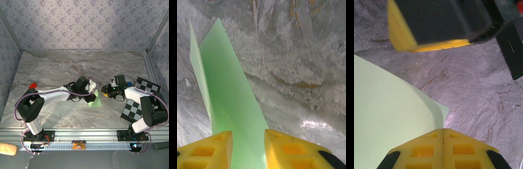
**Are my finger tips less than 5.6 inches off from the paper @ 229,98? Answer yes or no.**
Yes

